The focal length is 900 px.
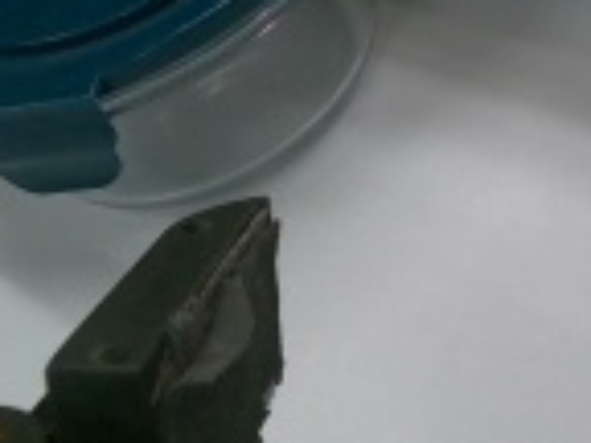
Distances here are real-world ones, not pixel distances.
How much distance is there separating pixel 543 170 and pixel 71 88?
121 millimetres

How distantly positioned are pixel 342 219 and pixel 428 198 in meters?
0.03

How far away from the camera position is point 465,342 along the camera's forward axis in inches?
8.48

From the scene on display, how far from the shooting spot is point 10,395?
266 mm

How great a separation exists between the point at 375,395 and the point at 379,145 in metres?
0.08

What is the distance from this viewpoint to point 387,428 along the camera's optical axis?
0.21 m

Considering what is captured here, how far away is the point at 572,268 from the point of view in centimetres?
21.4

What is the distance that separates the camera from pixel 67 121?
0.23 meters

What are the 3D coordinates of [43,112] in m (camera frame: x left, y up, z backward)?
(0.058, 0.026, -0.228)

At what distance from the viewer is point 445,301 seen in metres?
0.23

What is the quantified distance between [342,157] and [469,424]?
0.320ft

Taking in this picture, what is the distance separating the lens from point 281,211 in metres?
0.27

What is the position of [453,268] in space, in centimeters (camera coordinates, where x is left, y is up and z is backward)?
(-4.1, -1.2, -22.9)

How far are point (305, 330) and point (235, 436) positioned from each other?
0.15m

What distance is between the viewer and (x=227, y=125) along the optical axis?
0.821 feet

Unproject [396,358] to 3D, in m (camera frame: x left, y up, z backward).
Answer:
(-0.025, -0.034, -0.221)

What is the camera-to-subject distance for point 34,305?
11.17 inches
